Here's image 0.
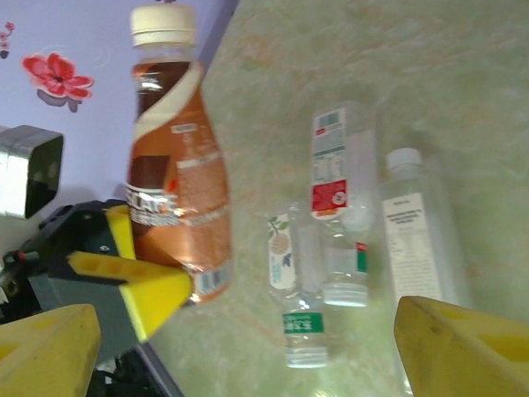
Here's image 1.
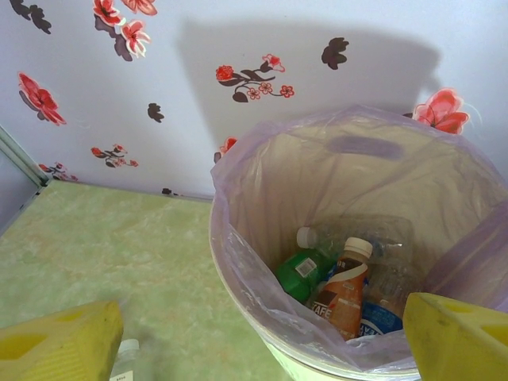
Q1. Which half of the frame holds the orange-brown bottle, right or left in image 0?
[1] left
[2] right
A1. 1

